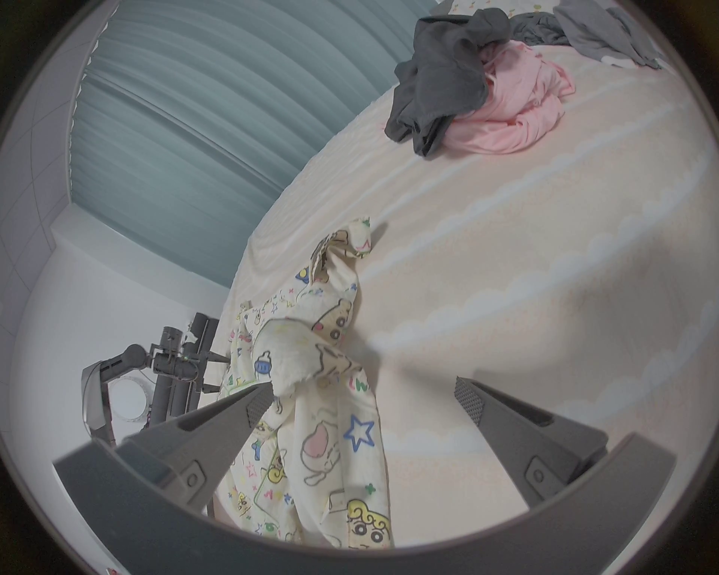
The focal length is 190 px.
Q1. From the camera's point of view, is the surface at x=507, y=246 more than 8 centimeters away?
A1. Yes

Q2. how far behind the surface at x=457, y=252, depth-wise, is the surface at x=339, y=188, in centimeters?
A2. Depth difference is 24.1 centimeters.

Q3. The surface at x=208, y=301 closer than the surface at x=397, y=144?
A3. No

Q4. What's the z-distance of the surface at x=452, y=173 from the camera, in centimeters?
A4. 17.2 centimeters.

